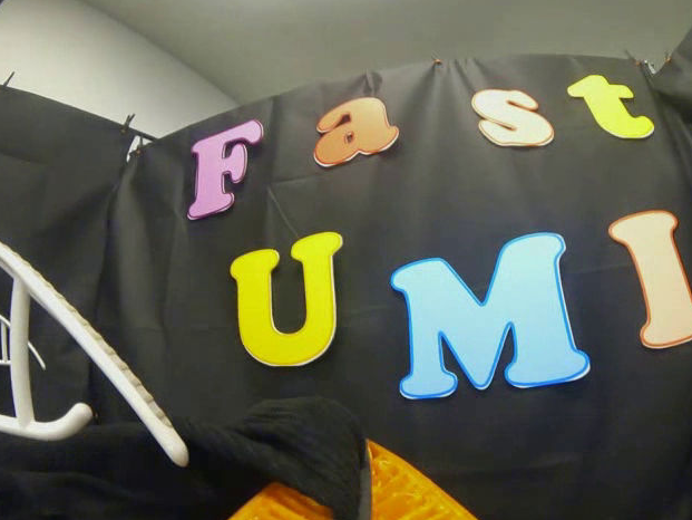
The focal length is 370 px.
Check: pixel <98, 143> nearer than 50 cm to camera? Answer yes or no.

no

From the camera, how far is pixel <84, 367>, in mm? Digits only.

807

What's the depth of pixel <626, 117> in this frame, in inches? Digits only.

23.0

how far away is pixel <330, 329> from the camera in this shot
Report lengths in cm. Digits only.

70.1

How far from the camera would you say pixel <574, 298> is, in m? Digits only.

0.523

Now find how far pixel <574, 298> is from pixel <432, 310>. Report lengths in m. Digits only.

0.262

